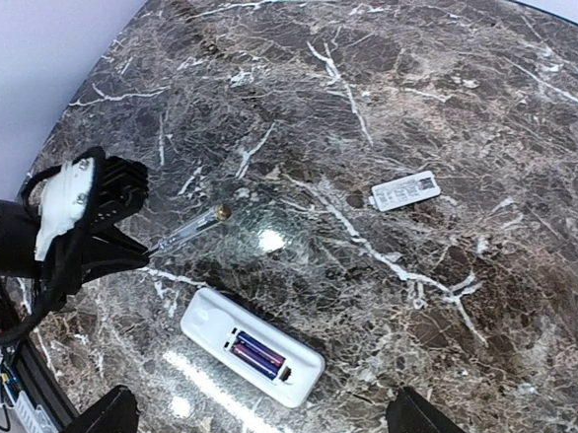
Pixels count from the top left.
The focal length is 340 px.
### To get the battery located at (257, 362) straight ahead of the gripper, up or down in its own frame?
The gripper should go down.

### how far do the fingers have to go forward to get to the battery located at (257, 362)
Looks like 12.7 cm.

